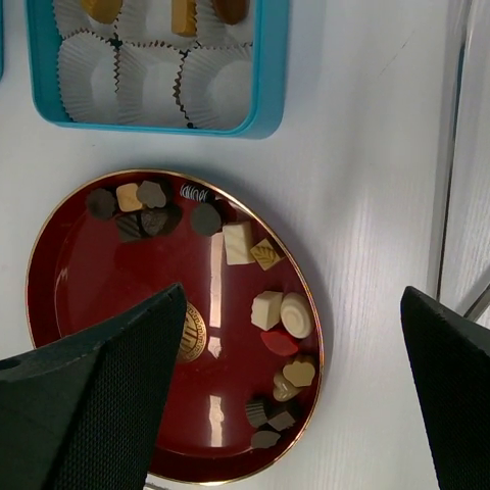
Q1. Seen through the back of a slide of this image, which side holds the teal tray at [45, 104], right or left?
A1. right

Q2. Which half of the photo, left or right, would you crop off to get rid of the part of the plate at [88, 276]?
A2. left

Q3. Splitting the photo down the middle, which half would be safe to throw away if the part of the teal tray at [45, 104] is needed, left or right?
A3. right

